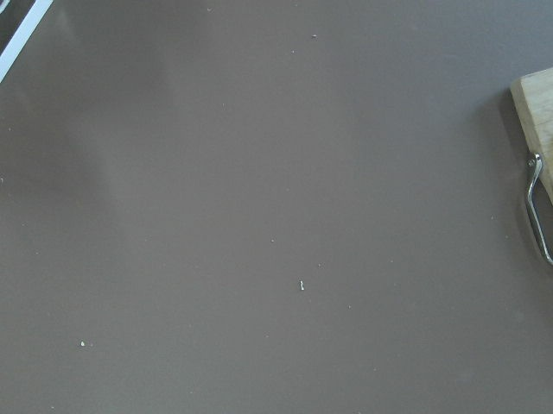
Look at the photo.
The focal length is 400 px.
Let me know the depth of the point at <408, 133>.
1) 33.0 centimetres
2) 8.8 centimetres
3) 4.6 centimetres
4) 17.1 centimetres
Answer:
1)
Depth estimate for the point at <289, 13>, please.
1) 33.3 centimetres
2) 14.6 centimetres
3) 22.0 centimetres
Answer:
1)
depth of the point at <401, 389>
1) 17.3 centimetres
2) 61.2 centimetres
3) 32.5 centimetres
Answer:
3)
